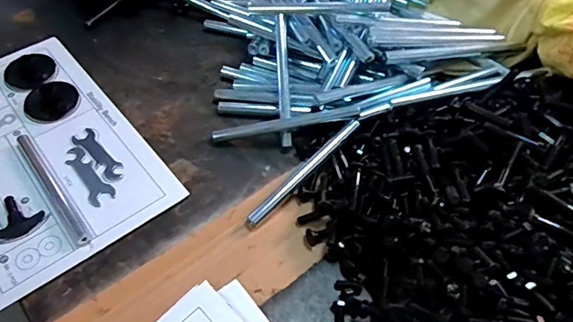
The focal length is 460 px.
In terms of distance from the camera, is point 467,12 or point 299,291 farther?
point 467,12

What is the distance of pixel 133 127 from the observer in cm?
57.8

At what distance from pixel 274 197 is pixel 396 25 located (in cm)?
27.4

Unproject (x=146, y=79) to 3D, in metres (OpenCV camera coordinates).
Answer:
(-0.199, -0.116, 0.633)

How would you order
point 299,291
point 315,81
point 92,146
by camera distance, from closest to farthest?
point 299,291 < point 92,146 < point 315,81

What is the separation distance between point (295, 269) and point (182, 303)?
12.2cm

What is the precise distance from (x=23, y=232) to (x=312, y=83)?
1.298 ft

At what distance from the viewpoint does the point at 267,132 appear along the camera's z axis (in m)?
0.571

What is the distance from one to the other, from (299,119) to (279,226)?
141 millimetres

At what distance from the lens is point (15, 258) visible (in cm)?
44.4

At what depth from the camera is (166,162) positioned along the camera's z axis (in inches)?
21.49

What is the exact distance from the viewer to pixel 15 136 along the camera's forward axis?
0.538 meters

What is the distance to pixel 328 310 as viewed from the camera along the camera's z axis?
0.463 metres

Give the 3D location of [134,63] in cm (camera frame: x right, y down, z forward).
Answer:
(-22.6, -14.5, 65.9)

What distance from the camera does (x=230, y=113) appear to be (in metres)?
0.597

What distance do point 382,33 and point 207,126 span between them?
0.245 metres

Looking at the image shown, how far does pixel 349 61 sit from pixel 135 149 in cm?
29.1

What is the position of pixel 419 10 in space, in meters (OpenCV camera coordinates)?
(0.181, -0.213, 0.688)

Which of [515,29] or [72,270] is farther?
[515,29]

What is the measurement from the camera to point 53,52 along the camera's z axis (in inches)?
25.65

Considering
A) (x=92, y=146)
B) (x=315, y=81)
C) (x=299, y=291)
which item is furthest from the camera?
(x=315, y=81)

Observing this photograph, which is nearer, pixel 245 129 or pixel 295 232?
pixel 295 232

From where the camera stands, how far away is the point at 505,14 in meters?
0.637
